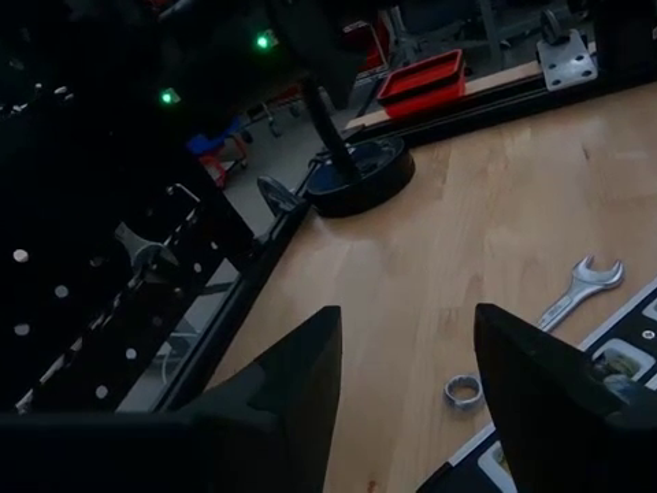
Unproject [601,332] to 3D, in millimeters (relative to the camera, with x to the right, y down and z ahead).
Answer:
(145, 45, 222)

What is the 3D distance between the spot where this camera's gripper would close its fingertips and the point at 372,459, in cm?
16.7

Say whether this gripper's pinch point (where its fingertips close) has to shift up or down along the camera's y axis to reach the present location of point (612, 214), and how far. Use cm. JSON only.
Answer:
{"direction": "up", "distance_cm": 4.4}

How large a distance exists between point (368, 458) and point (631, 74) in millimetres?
452

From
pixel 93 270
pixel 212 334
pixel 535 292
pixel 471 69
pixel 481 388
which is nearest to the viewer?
pixel 481 388

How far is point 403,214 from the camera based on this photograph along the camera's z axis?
44.1 centimetres

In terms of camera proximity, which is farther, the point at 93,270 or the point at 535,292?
the point at 93,270

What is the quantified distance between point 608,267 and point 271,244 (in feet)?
1.067

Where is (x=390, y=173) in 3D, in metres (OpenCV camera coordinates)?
(0.068, -0.080, 0.479)

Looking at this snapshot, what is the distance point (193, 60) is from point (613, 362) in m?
0.252

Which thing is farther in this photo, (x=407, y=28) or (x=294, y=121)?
(x=294, y=121)

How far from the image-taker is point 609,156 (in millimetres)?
363

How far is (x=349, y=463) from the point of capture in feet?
0.812

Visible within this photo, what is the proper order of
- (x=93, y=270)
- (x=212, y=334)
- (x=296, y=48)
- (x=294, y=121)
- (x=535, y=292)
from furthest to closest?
(x=294, y=121), (x=212, y=334), (x=93, y=270), (x=535, y=292), (x=296, y=48)

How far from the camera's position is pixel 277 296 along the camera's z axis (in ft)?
1.398

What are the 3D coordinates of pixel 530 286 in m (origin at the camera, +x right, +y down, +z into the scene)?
(0.137, 0.027, 0.290)

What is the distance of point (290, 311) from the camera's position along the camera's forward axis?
1.301 ft

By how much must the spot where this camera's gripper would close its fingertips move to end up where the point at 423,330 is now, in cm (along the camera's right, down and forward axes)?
(4.6, 3.8, 19.5)

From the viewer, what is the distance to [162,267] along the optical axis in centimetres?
38.0

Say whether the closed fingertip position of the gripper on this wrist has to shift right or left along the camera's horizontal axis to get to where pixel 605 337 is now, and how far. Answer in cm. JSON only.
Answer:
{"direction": "right", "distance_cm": 12.5}

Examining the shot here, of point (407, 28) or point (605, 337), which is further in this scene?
point (407, 28)

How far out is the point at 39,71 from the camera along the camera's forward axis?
0.336m

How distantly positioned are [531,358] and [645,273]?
0.240m

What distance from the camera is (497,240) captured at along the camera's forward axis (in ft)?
1.125

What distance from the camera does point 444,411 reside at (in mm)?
245

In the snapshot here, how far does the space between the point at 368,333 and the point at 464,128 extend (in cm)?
31.7

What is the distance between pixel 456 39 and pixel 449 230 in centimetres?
334.6
